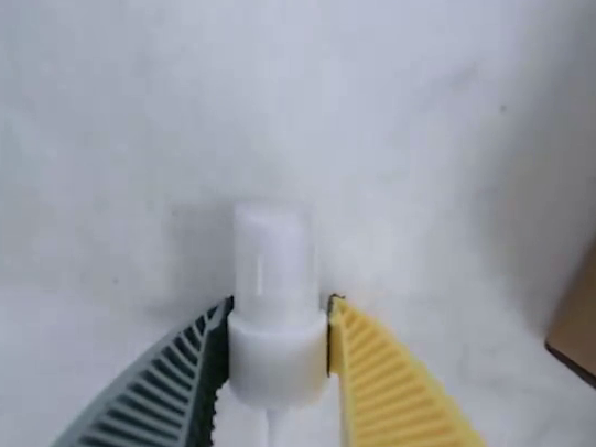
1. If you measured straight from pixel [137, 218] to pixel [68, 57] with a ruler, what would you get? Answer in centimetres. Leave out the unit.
4
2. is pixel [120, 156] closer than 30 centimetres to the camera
yes
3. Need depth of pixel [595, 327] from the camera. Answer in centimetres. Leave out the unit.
13
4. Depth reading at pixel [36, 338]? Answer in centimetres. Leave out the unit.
13
